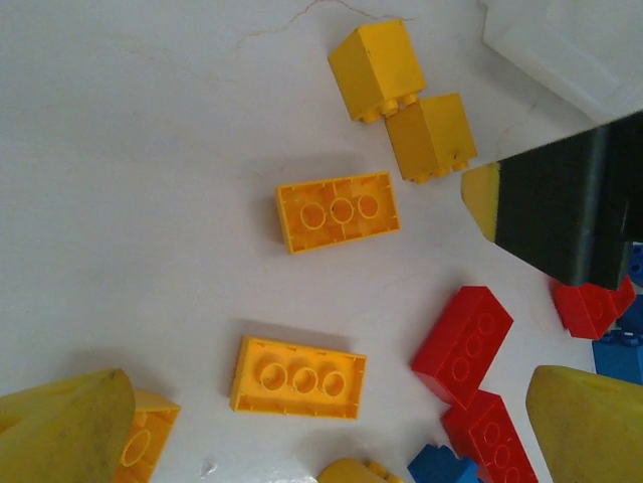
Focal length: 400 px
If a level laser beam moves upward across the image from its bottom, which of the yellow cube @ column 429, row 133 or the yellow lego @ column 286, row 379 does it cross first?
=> the yellow lego
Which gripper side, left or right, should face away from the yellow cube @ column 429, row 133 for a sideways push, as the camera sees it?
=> left
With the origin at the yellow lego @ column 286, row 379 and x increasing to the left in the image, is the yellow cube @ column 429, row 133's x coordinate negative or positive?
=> negative
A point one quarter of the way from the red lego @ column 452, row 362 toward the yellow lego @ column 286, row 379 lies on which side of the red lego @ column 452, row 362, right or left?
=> left
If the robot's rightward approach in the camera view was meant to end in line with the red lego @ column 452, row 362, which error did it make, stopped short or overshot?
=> stopped short
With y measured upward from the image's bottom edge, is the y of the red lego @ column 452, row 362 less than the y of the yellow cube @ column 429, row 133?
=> yes
